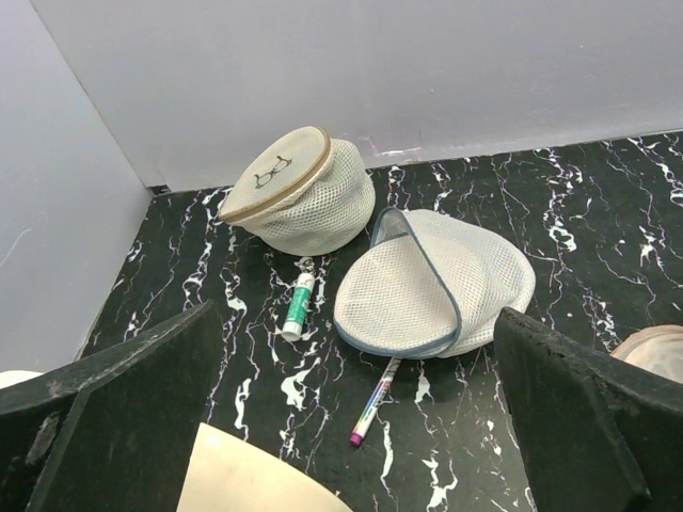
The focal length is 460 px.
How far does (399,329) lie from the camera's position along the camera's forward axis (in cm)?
43.1

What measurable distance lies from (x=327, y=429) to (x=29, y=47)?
1.807 feet

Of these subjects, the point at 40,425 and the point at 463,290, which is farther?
the point at 463,290

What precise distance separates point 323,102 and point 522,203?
302 mm

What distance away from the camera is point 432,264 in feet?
1.383

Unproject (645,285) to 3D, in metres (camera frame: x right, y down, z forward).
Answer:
(0.315, 0.030, 0.460)

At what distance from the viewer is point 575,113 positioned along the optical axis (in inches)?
25.00

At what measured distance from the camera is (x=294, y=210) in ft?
1.690

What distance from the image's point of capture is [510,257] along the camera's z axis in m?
0.468

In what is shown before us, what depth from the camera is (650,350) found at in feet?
1.275

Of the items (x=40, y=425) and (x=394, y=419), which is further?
(x=394, y=419)

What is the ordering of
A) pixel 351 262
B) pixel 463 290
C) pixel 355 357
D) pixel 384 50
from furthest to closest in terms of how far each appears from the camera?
pixel 384 50, pixel 351 262, pixel 355 357, pixel 463 290

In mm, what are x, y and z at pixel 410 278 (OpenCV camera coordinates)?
(71, 24, 473)

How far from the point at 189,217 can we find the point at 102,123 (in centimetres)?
18.1

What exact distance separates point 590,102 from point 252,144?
0.487 metres

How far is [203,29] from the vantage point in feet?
1.917

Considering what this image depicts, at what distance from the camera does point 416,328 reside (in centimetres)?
42.7

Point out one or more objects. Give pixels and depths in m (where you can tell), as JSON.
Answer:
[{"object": "round beige-topped mesh pouch", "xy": [296, 192]}, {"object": "green tube", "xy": [296, 306], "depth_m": 0.501}, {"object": "pen", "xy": [376, 402], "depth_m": 0.420}]
